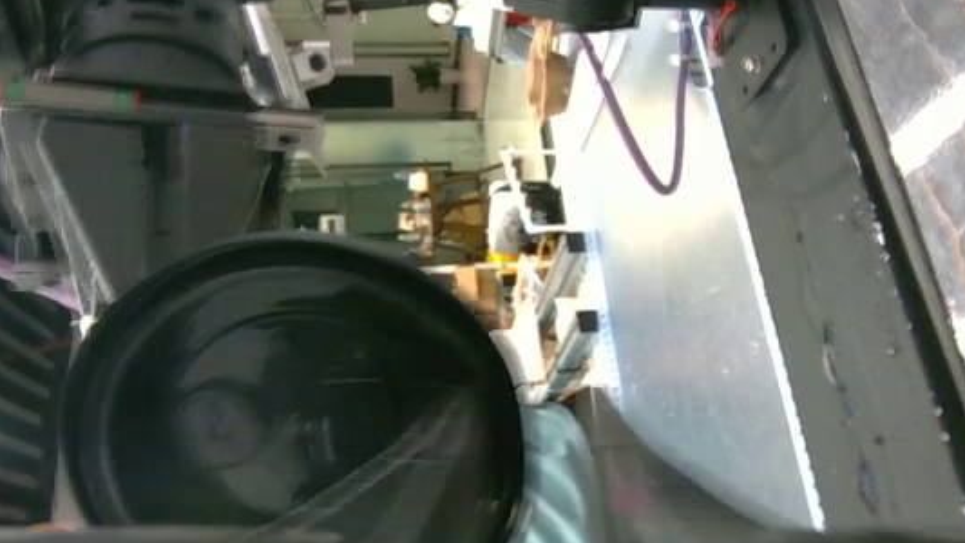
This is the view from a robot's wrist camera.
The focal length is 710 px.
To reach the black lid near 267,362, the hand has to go left.
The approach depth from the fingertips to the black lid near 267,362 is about 0.7 cm.
